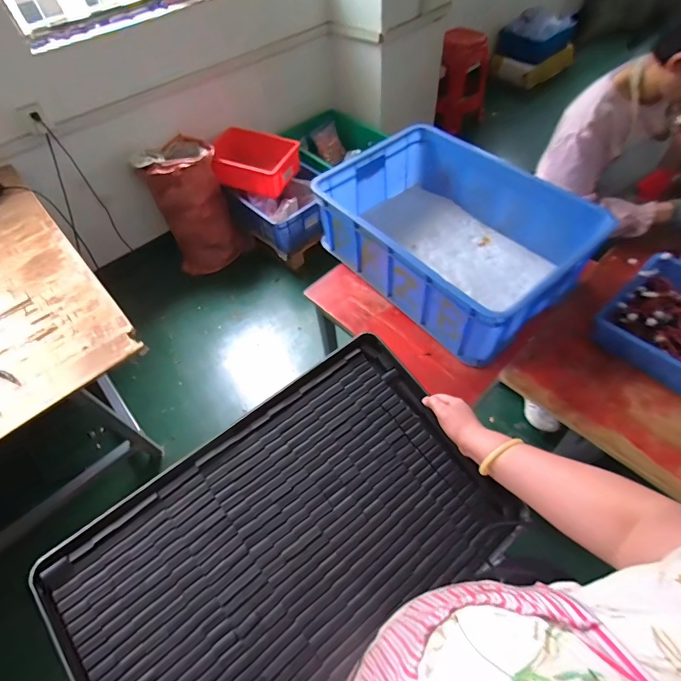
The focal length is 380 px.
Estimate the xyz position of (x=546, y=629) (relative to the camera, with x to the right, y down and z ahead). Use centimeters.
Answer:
(12.0, 16.9, 22.4)

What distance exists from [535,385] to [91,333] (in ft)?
3.522

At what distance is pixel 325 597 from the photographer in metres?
0.520

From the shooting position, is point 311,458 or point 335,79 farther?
point 335,79

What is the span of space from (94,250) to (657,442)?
201.9 cm

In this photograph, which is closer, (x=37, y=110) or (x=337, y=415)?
(x=337, y=415)

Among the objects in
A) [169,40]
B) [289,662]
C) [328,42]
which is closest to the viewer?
[289,662]

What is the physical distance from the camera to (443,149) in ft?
3.452

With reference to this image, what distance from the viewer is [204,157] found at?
5.491ft

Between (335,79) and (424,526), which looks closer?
(424,526)

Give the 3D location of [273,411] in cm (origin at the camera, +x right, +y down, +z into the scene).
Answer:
(-10.7, 11.2, 61.1)

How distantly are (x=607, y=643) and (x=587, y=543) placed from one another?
0.841 feet

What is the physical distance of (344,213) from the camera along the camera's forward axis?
2.996 feet

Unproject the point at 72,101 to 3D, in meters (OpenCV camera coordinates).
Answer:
(-1.041, -0.929, 1.491)

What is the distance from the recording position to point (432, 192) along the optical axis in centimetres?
114.8

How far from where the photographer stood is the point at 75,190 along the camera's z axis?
1602 mm

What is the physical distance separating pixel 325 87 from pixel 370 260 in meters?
1.872

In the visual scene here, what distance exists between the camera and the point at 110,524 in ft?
1.738

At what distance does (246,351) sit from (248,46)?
4.762 feet

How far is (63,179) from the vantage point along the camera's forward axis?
1.559m

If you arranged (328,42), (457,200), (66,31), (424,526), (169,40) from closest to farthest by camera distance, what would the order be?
(424,526) < (457,200) < (66,31) < (169,40) < (328,42)

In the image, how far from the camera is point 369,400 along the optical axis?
0.639 metres

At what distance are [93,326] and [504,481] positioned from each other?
101.4 centimetres
